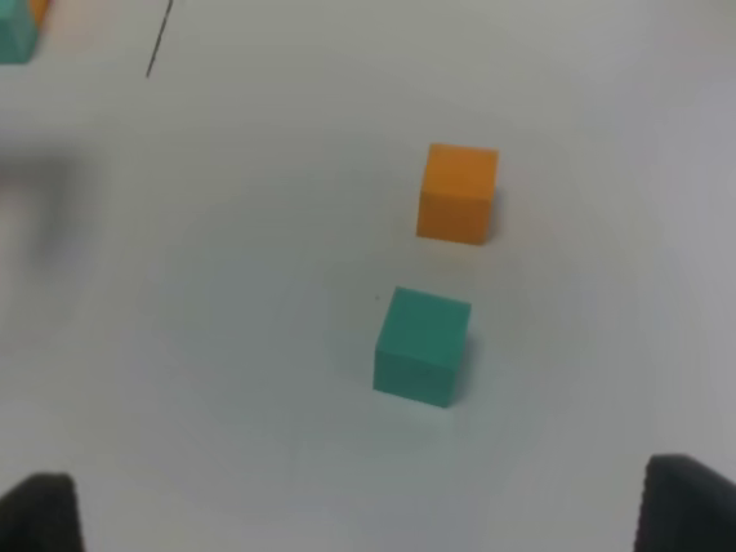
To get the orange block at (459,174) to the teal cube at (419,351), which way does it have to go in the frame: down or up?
down
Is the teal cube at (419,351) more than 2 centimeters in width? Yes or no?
yes
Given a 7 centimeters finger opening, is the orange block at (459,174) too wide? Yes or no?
no
